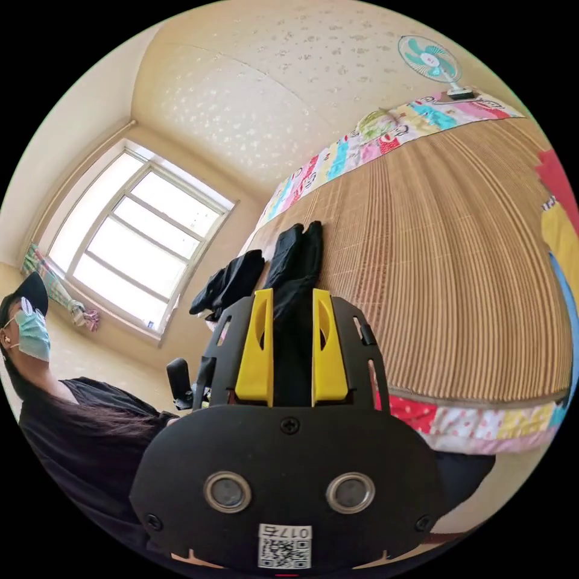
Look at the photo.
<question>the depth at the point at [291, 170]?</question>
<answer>1.65 metres from the camera.</answer>
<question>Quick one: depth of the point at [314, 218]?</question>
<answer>Maybe 0.73 metres.</answer>
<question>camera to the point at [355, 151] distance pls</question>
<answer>Close to 0.76 metres.</answer>
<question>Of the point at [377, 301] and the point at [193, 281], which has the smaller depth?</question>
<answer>That would be the point at [377, 301].</answer>
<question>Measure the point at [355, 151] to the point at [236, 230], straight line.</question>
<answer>Roughly 1.65 metres.</answer>
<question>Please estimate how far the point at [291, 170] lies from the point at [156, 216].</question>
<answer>Just about 1.76 metres.</answer>
